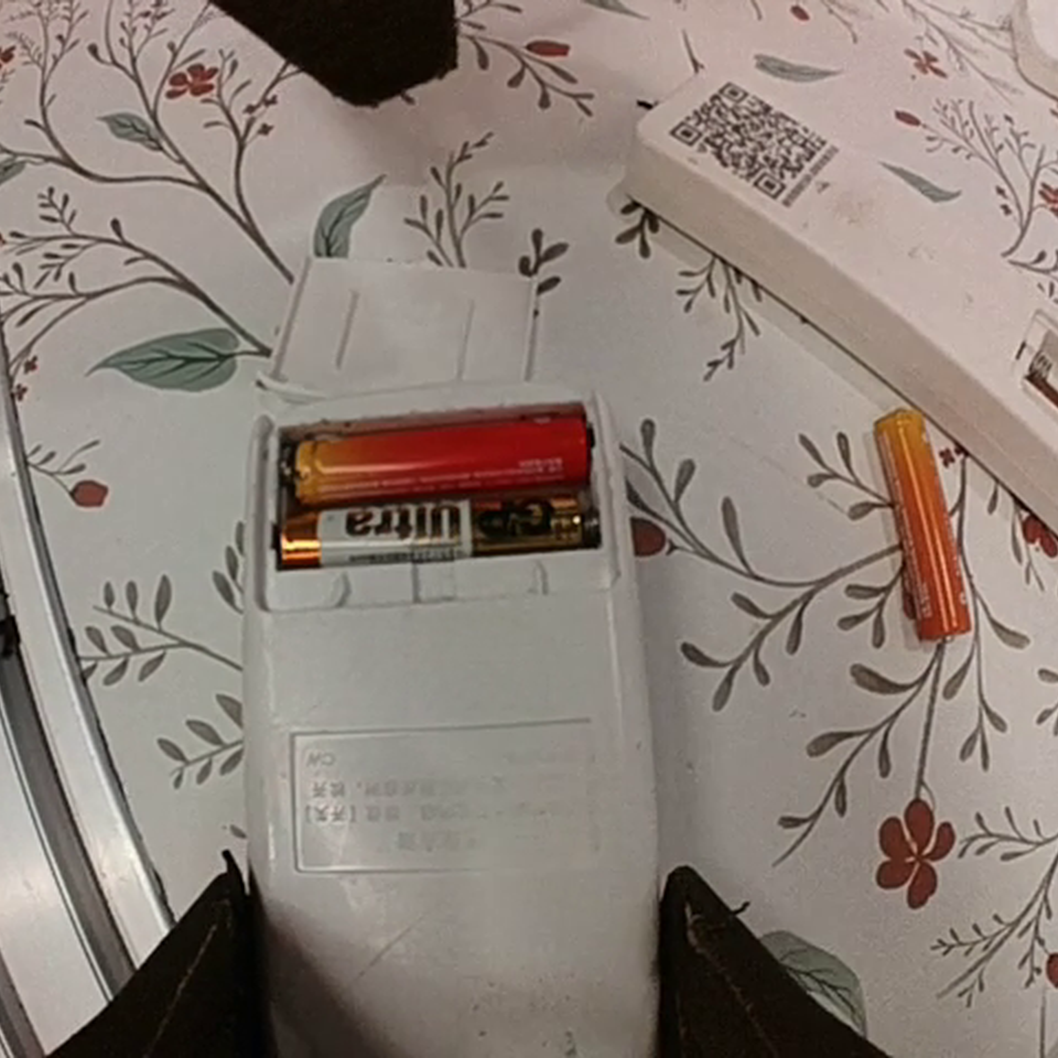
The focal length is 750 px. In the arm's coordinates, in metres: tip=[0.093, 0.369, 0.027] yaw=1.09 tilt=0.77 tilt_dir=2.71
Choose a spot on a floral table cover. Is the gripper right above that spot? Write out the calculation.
Floral table cover: pixel (922, 814)
Spot straight below the gripper: (458, 910)
Offset right in the picture ≈ 0.081 m
Offset up in the picture ≈ 0.004 m
Picture right, in the arm's axes = (cos(yaw), sin(yaw)) = (cos(1.09), sin(1.09)) = (0.462, 0.887)
Picture up, in the arm's axes = (-sin(yaw), cos(yaw)) = (-0.887, 0.462)
Move = offset right × picture right + offset up × picture up = 0.081 × (0.462, 0.887) + 0.004 × (-0.887, 0.462) = (0.034, 0.074) m
Goal = tip + move = (0.093, 0.369) + (0.034, 0.074) = (0.127, 0.443) m
Distance to move = √(0.034² + 0.074²) = 0.081 m
Lined up (within 0.02 m)? 0.081 ≥ 0.02, so no
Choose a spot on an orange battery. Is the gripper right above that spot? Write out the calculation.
Orange battery: pixel (913, 479)
Spot straight below the gripper: (458, 910)
Offset right in the picture ≈ 0.085 m
Offset up in the picture ≈ 0.065 m
Picture right, in the arm's axes = (cos(yaw), sin(yaw)) = (cos(1.09), sin(1.09)) = (0.462, 0.887)
Picture up, in the arm's axes = (-sin(yaw), cos(yaw)) = (-0.887, 0.462)
Move = offset right × picture right + offset up × picture up = 0.085 × (0.462, 0.887) + 0.065 × (-0.887, 0.462) = (-0.018, 0.105) m
Goal = tip + move = (0.093, 0.369) + (-0.018, 0.105) = (0.075, 0.474) m
Distance to move = √((-0.018)² + 0.105²) = 0.107 m
Lined up (within 0.02 m)? 0.107 ≥ 0.02, so no
